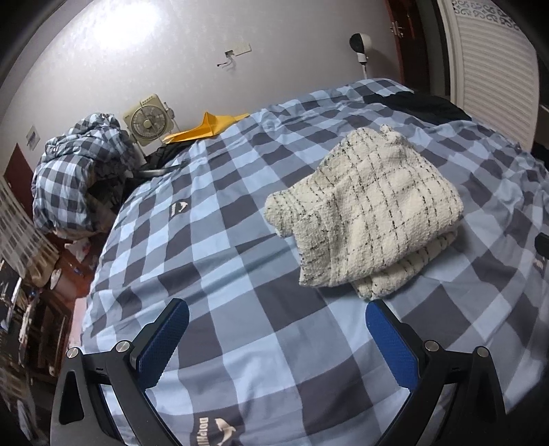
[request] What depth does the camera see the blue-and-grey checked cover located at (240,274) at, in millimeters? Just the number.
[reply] 327
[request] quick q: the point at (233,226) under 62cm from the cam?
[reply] Yes
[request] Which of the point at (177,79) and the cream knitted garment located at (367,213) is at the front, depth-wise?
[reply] cream knitted garment located at (367,213)
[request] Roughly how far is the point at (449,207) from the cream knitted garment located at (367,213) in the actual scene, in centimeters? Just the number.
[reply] 10.4
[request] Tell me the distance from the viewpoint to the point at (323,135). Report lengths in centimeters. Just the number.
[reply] 56.8
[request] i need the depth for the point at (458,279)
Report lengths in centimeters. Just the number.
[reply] 21.3
